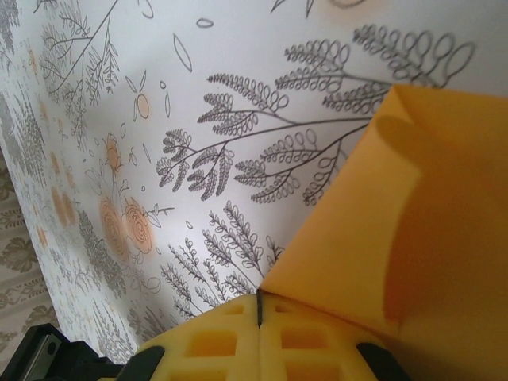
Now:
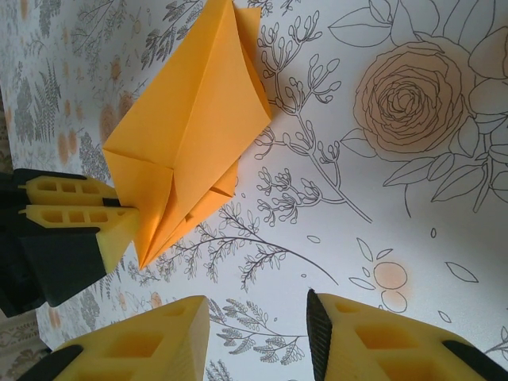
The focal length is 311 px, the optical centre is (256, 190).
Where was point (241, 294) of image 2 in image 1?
out of view
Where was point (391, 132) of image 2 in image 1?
out of view
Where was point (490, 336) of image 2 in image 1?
out of view
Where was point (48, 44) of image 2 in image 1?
[15, 64]
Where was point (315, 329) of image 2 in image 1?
on the gripper
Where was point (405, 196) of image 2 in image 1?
out of view
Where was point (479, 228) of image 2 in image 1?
out of view
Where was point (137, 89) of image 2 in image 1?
[155, 212]
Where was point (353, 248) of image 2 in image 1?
out of view
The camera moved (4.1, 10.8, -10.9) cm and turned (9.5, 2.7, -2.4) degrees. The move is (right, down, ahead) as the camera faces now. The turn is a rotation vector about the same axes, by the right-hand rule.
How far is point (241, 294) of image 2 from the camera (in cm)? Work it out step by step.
In image 1: out of view, so can't triangulate
Depth ≈ 18.0 cm
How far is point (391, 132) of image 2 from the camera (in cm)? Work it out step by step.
In image 1: out of view, so can't triangulate
Depth ≈ 11.3 cm
